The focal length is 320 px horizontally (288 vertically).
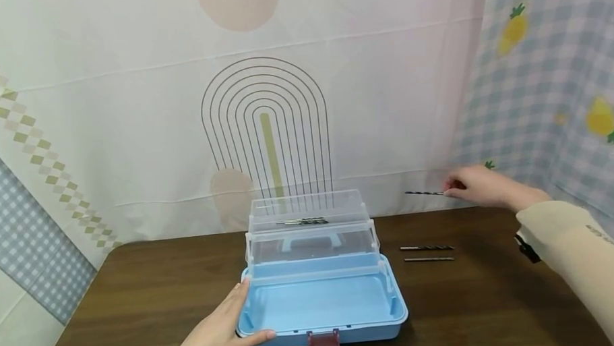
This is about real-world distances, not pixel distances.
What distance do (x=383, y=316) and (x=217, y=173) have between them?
1.489 ft

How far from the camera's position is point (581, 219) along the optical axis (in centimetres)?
37.7

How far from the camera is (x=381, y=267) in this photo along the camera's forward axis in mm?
554

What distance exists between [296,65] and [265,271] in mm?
423

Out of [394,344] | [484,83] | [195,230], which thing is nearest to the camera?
[394,344]

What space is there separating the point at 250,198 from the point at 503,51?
1.875ft

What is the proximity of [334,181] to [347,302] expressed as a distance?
28.8 centimetres

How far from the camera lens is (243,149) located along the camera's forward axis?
2.194 ft

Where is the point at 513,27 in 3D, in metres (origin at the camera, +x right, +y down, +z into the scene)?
(0.342, -0.267, 0.573)

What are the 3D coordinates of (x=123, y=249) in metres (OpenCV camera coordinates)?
(-0.453, 0.208, 0.764)

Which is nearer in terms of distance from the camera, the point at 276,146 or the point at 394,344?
the point at 394,344

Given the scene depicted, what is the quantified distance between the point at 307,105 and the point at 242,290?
39.4 centimetres

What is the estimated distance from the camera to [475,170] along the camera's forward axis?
520mm

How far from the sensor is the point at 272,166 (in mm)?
698

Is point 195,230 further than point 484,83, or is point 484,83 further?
point 195,230

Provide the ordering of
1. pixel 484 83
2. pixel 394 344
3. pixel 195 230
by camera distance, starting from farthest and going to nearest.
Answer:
pixel 195 230 → pixel 484 83 → pixel 394 344

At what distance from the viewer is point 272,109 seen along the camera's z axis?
63.5 centimetres

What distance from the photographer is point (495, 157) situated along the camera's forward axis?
2.340ft

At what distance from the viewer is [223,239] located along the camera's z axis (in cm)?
76.1

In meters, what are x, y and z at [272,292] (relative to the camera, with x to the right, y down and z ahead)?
(-0.068, 0.260, 0.611)

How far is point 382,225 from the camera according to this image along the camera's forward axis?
75.6cm

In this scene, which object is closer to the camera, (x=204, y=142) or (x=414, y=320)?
(x=414, y=320)

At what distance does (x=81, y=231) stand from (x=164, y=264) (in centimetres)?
20.5
